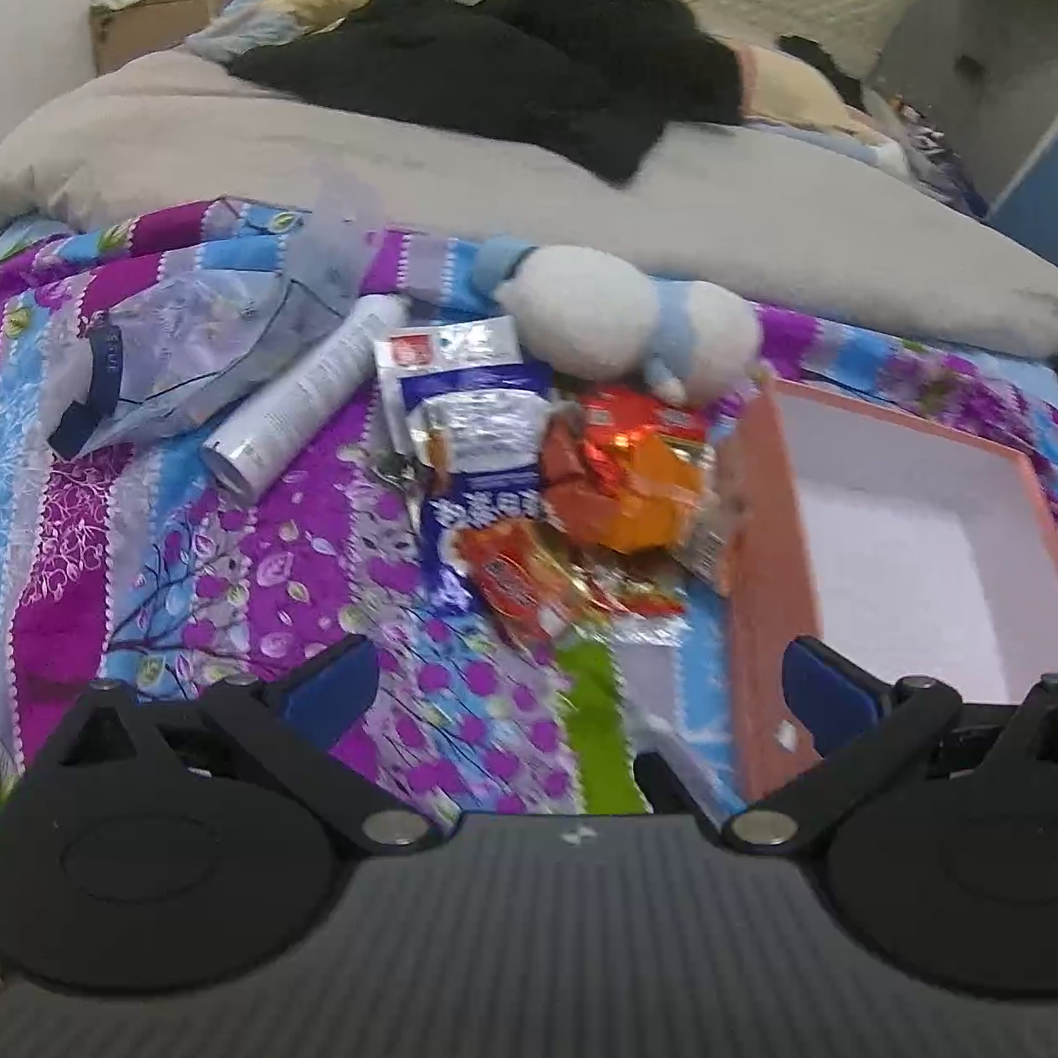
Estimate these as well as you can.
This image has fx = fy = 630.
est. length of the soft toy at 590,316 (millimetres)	265
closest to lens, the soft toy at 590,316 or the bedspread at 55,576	bedspread
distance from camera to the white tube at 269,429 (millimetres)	405
